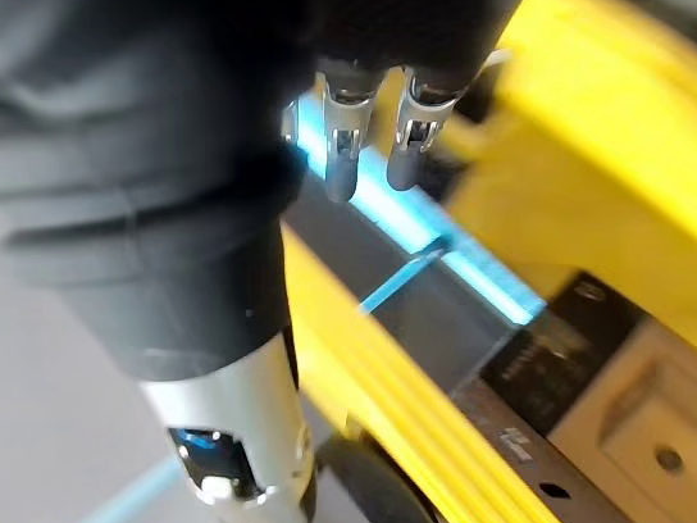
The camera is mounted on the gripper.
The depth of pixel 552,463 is 0.537m.
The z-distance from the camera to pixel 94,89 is 0.046m.
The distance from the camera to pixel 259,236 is 0.070m.
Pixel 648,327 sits 0.608m from the camera.
